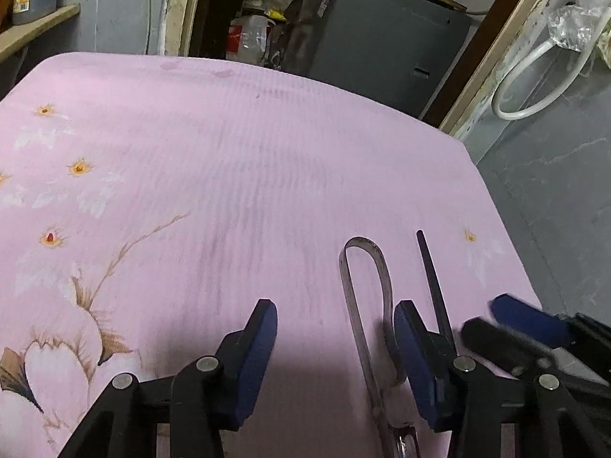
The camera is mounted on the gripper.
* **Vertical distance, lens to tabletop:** 123 mm
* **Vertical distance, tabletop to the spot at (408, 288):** 0 mm
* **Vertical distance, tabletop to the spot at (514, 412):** 74 mm
